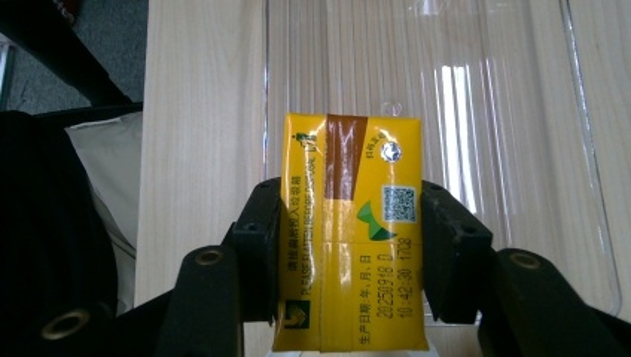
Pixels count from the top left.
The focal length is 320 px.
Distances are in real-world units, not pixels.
What's the distance between point (329, 31) and point (234, 52)? A rough figure will do.
8 cm.

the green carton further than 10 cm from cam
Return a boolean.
I can't spot any green carton.

What's the camera depth reading for the yellow drink carton? A rough figure will do.
7 cm.

distance from camera to point (496, 98)? A rough figure will do.
24 cm.

